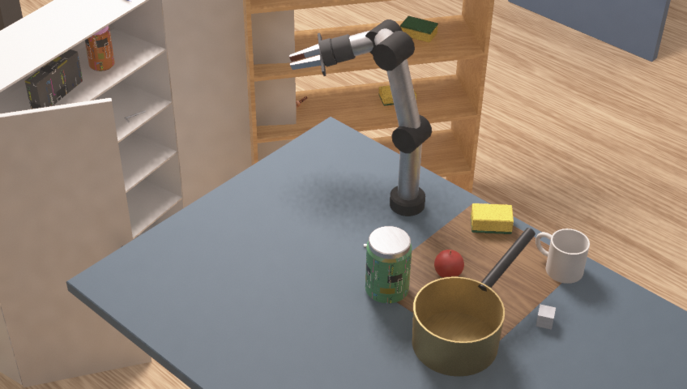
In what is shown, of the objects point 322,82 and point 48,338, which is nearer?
point 48,338

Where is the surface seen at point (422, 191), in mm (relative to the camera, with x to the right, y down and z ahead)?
(173, -6, 2330)

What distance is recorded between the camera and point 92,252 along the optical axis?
9.008 ft

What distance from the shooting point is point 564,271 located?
214.5 cm

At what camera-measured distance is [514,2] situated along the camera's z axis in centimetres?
466.7

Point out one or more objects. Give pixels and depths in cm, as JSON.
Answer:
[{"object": "jar", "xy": [388, 264], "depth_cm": 203.9}, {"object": "sponge", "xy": [492, 219], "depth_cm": 225.7}]

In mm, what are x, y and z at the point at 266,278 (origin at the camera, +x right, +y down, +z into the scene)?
(-158, 171, 2165)

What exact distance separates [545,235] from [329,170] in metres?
0.538

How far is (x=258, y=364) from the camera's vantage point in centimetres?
198.9

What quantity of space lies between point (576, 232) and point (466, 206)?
0.277 metres

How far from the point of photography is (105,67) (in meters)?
2.892

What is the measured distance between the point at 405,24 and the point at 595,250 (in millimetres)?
980

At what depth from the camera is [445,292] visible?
205.9 cm

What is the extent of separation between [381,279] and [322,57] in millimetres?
533

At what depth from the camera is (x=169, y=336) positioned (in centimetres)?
203.9

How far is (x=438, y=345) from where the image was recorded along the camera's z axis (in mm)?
1930

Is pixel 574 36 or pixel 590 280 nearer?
pixel 590 280

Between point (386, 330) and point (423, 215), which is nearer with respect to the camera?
point (386, 330)
